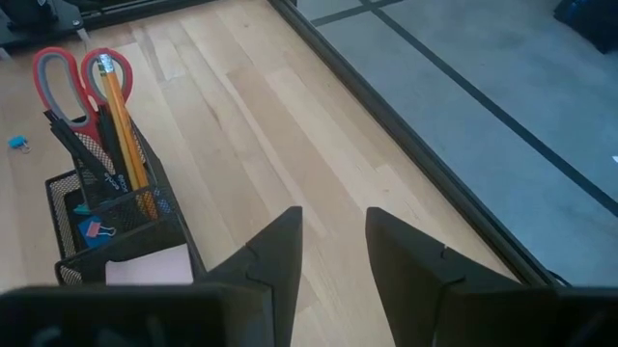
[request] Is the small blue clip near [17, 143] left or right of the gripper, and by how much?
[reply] Left by 35.7 cm
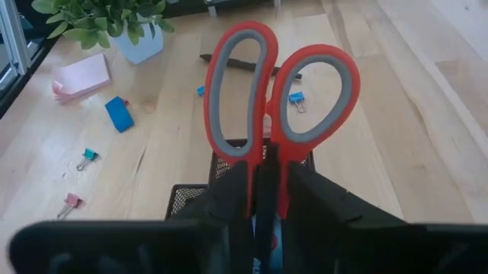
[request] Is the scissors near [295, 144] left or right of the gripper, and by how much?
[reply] Right by 1.3 cm
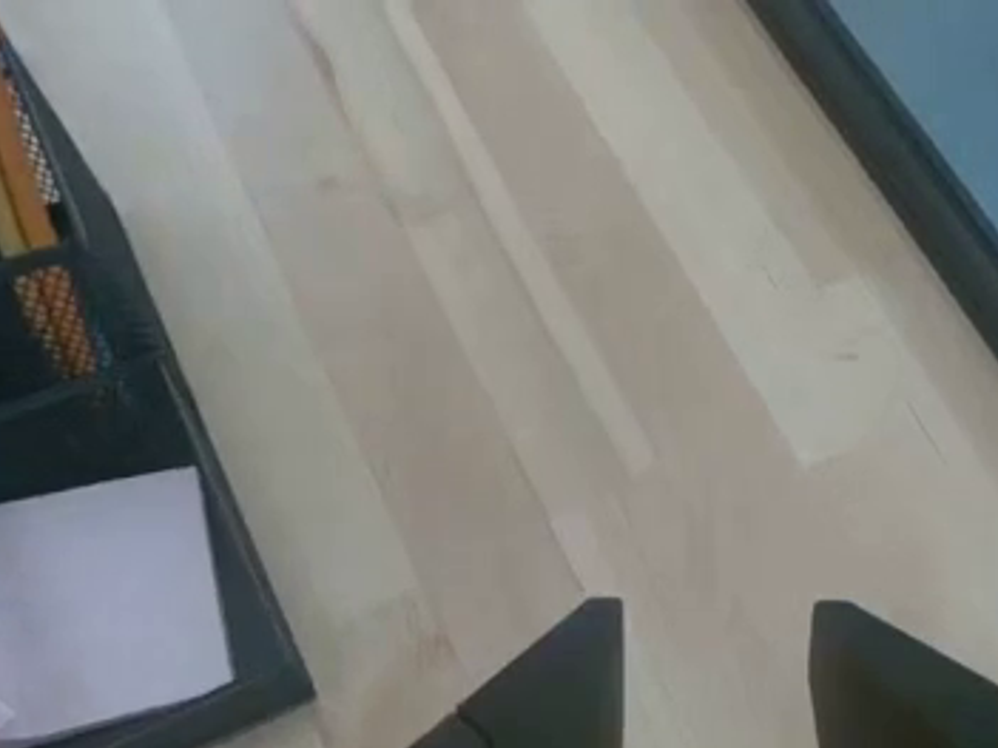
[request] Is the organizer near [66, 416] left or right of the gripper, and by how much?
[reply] Left by 17.2 cm
